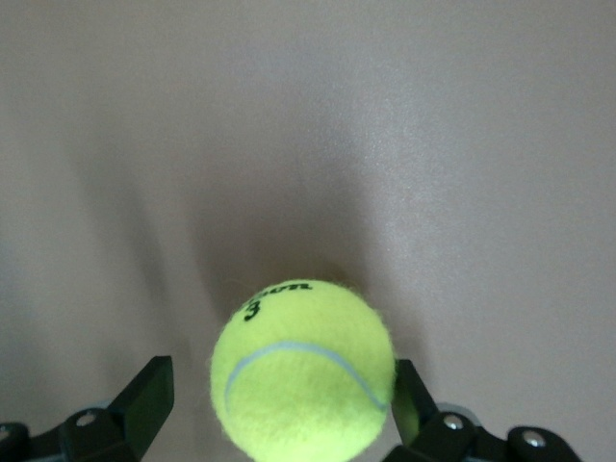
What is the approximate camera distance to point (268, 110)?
166 millimetres

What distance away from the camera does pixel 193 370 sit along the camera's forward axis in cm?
17.8

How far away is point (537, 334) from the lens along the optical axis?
17.0 cm

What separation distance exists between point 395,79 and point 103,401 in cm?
20.0

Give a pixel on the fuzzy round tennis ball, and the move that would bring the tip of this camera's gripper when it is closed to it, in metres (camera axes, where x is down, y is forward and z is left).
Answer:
[303, 369], offset (-0.016, -0.046, -0.009)

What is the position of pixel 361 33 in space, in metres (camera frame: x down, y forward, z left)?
(-0.087, 0.162, -0.022)

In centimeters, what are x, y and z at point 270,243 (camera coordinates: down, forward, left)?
(0.5, 17.1, 1.8)

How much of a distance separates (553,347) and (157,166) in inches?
7.91

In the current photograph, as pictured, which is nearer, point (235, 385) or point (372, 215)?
point (235, 385)

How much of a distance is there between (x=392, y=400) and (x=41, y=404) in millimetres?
171

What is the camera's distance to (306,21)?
16.2 centimetres

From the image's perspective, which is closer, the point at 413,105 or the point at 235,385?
the point at 235,385

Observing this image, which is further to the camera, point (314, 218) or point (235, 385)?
point (314, 218)

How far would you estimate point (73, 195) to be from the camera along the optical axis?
17.3 centimetres

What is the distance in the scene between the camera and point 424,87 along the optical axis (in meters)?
0.163

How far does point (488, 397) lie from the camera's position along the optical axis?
174 millimetres

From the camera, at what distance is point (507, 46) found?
0.160 metres

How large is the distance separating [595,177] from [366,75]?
111 millimetres
